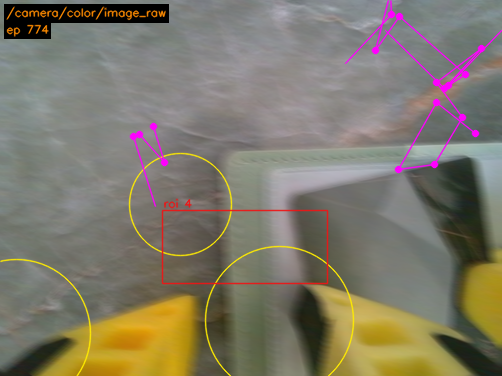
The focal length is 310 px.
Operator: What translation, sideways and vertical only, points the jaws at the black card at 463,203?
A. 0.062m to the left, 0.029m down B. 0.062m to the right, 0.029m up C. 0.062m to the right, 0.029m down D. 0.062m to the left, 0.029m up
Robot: B
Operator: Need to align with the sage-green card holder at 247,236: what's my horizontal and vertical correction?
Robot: 0.001m to the left, 0.019m up
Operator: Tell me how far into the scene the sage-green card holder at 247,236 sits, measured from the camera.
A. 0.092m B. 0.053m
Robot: A
